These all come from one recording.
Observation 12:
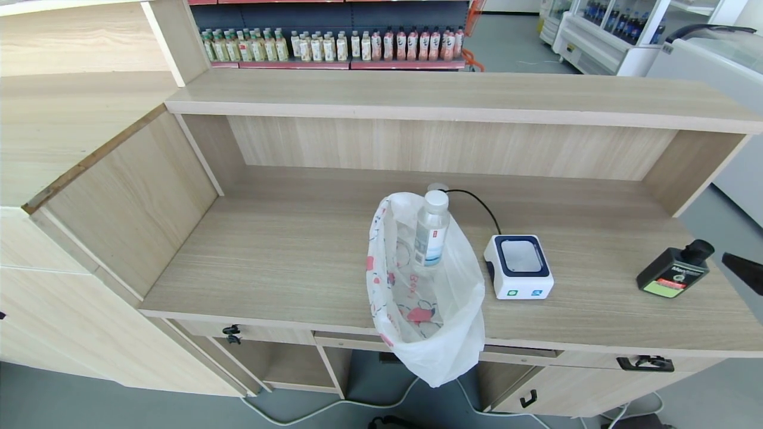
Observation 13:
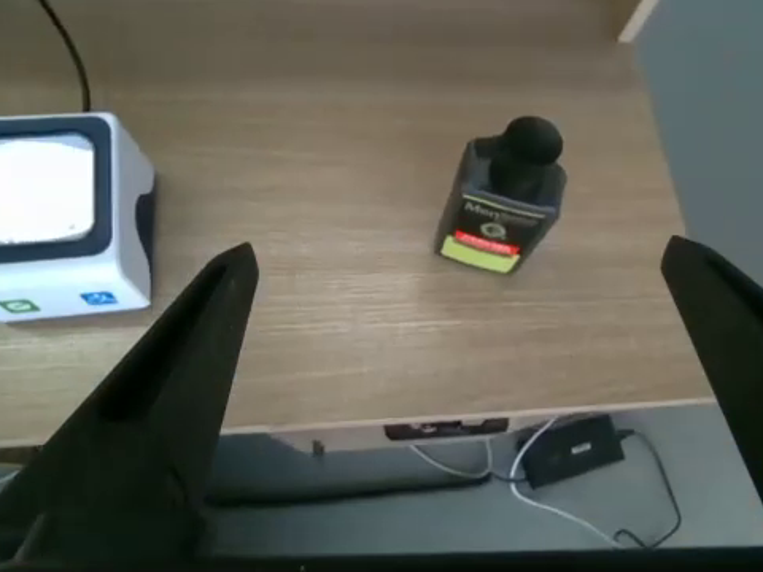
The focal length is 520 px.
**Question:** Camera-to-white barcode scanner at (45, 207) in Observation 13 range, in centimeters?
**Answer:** Approximately 30.4 cm.

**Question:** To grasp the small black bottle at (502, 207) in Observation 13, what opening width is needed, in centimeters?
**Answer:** Approximately 6.4 cm.

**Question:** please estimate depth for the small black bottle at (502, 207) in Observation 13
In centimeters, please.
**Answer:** Approximately 30.7 cm.

